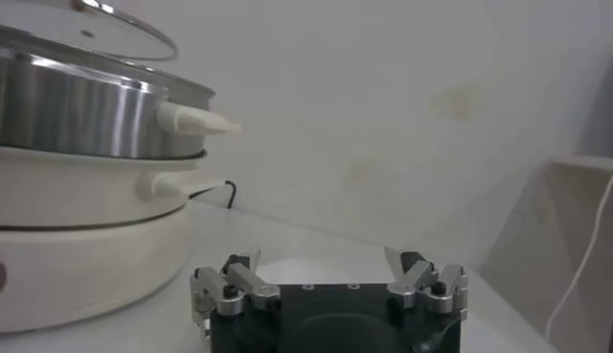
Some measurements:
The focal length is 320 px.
Along the depth axis, the spot at pixel [238, 32] lies beyond the spot at pixel [132, 92] by 348 millimeters.
The spot at pixel [313, 68] appears at a camera distance of 581 millimeters.
A string stretched from the spot at pixel [163, 176] to the spot at pixel [313, 68] would measure 399 millimeters.
The depth at the spot at pixel [39, 99] is 209 millimeters.
The 3D distance between the spot at pixel [305, 71] and the spot at pixel [132, 92] comes to 385 millimeters.
